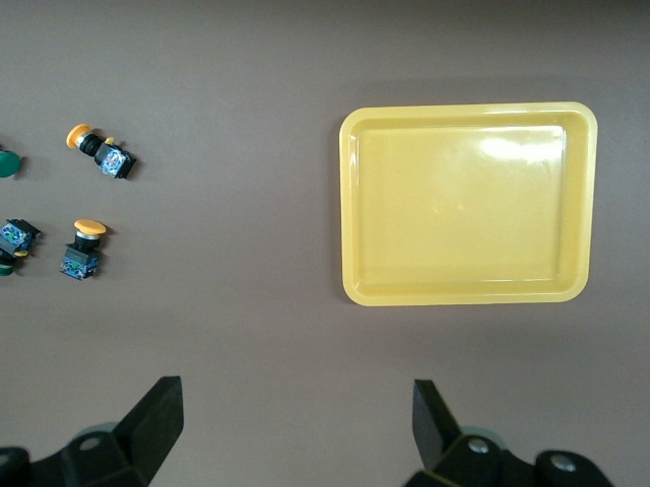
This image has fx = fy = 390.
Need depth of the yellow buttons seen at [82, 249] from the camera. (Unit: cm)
It's roughly 54.4 cm from the lens.

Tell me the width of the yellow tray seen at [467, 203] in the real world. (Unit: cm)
Maybe 33.9 cm.

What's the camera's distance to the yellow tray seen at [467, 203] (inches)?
Around 21.6 in.

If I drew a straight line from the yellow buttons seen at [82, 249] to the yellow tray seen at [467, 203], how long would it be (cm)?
approx 54.1 cm

